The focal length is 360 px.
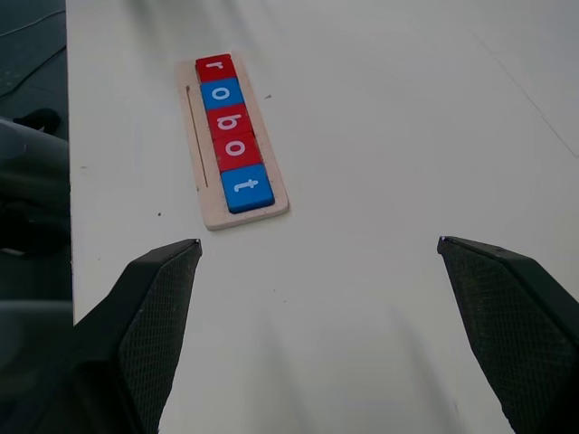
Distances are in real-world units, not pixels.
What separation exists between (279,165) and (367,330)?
134 millimetres

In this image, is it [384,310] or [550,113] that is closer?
[384,310]

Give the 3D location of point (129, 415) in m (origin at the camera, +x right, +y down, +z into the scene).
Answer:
(-0.027, 0.034, 0.062)

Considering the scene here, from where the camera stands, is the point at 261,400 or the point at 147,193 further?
the point at 147,193

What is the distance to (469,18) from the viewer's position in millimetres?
365

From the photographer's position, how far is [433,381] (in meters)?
0.204

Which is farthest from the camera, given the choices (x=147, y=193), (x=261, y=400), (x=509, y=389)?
(x=147, y=193)

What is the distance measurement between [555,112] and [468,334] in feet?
1.015

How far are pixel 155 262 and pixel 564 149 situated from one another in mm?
336

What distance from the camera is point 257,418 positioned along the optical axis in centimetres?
19.1

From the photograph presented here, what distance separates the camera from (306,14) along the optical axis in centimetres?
35.7

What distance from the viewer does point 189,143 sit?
27.7 cm

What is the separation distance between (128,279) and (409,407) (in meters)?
0.185

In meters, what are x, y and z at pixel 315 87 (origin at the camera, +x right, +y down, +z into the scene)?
(0.026, -0.115, 0.310)

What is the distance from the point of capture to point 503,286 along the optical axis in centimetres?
7.5

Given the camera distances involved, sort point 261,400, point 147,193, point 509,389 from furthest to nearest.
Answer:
1. point 147,193
2. point 261,400
3. point 509,389

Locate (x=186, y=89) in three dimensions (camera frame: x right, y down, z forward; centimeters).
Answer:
(-8.3, -10.9, 30.2)

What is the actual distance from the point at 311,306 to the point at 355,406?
0.060 m

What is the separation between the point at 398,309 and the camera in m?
0.223

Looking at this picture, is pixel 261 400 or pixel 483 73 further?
pixel 483 73

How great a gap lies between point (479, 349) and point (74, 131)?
0.310m

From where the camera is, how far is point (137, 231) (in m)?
0.245

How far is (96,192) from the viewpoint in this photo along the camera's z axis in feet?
0.847
